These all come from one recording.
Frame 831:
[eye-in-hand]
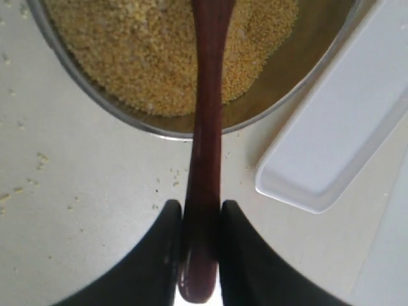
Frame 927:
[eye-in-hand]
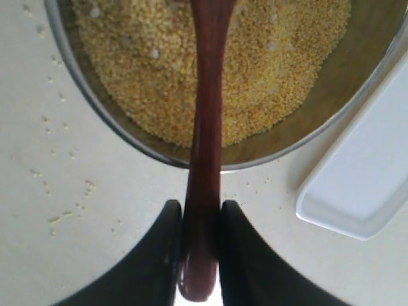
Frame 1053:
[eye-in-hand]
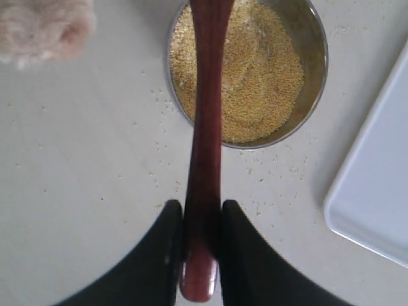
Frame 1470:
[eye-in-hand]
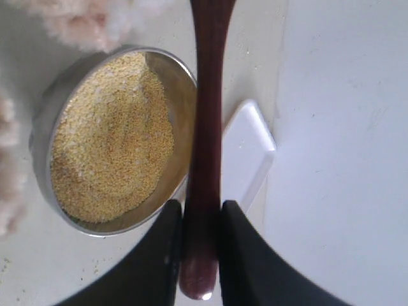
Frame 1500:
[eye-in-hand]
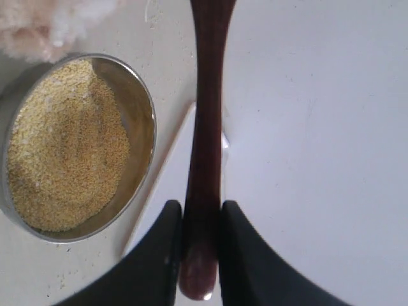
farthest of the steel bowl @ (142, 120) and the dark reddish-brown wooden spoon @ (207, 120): steel bowl
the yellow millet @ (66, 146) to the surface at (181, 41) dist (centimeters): 22.4
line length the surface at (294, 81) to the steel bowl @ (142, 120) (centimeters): 27.8
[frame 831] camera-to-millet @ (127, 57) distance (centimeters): 11.0
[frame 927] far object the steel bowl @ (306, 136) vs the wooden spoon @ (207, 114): steel bowl
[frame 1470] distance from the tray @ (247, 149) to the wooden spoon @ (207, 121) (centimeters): 40.1
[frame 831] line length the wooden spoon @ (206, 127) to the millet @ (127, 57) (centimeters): 3.7
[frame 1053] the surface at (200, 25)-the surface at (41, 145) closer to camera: surface at (200, 25)
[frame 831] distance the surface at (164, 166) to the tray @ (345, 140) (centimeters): 22.8
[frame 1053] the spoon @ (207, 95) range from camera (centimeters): 10.6
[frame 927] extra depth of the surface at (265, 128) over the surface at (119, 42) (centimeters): 4.2
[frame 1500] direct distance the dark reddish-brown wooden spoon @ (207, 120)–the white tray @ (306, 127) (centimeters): 42.1
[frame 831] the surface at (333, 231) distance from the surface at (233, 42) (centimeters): 43.3
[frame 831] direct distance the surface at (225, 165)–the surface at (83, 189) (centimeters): 11.1
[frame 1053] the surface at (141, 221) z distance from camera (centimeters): 30.9
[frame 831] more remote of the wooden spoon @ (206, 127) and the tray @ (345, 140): tray
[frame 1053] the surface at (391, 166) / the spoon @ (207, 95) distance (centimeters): 36.0
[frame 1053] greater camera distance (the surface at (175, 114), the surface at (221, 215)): surface at (175, 114)
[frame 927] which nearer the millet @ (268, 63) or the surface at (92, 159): millet @ (268, 63)
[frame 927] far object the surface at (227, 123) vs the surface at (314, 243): surface at (314, 243)
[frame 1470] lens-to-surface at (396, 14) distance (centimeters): 36.7
